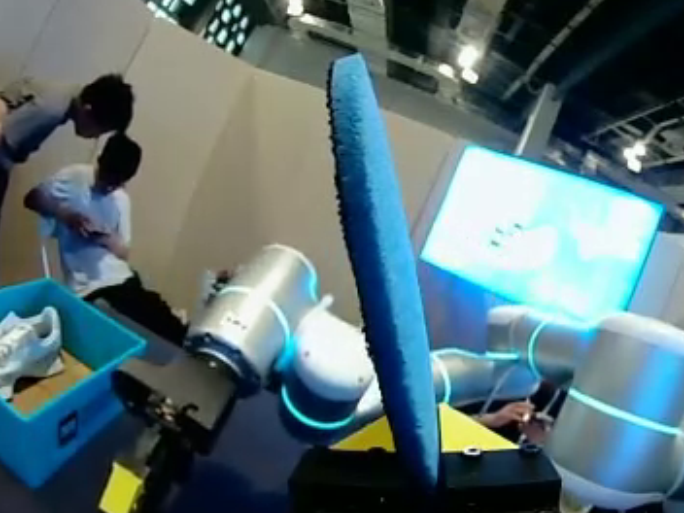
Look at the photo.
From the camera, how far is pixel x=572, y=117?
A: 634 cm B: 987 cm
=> A
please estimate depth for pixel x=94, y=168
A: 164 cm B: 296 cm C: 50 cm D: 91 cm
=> A
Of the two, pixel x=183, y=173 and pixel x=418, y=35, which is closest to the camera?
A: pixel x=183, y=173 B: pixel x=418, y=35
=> A
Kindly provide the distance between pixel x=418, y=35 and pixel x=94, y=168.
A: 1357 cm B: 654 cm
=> B
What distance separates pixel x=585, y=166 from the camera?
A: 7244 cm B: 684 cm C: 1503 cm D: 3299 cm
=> B
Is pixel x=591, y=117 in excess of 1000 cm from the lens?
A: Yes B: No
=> B
